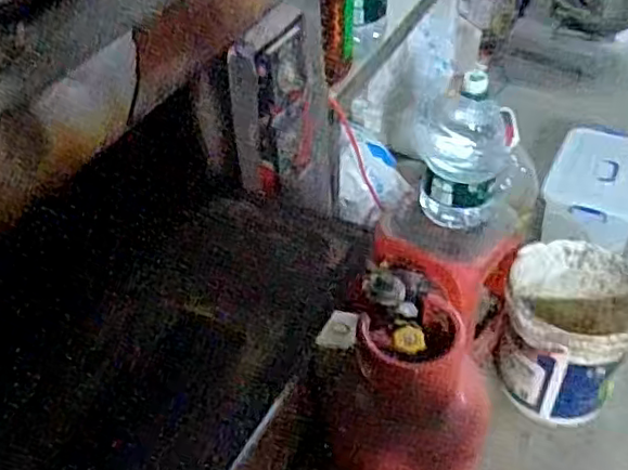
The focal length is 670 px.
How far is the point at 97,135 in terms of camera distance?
73.6 centimetres

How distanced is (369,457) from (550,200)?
3.841 feet

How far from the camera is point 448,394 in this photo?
1.287 m

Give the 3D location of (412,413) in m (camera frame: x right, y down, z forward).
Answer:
(0.191, 0.347, 1.300)

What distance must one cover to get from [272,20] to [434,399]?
75.6 cm

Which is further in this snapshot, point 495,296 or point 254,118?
point 495,296

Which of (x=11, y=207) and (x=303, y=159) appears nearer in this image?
(x=11, y=207)

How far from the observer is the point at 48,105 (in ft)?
2.223

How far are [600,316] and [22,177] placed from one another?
5.047 feet

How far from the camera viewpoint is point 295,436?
1.360 metres

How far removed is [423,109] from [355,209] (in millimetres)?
799

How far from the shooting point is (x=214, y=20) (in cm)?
90.5

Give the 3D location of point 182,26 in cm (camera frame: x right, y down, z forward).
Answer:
(-16.5, -26.3, 83.3)

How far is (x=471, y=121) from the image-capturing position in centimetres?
146.9

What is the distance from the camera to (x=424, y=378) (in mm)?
1246

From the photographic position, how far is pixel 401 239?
5.655ft

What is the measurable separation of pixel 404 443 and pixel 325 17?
841 millimetres

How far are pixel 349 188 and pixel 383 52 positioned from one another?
1.175ft

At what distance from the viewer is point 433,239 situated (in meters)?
1.629

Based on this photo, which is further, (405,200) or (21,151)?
(405,200)

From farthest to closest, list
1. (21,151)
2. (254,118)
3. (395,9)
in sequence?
(395,9) > (254,118) > (21,151)

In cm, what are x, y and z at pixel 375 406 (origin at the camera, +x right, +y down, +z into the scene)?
(12.1, 33.6, 130.7)

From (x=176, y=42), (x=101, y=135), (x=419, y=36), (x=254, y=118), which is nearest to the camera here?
(x=101, y=135)
